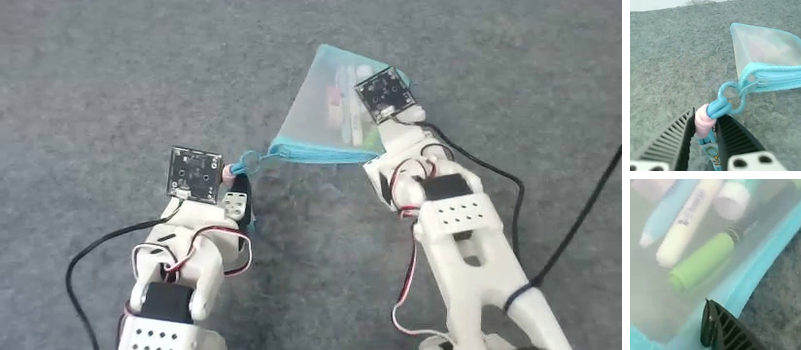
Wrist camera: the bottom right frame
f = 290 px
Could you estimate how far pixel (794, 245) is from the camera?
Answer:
20.4 cm
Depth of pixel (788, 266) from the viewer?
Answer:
20.0 cm
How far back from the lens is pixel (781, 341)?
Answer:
18.9 cm
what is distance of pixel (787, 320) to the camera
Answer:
19.3 cm
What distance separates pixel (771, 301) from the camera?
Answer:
19.3 cm
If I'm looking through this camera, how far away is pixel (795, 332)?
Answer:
19.2 cm
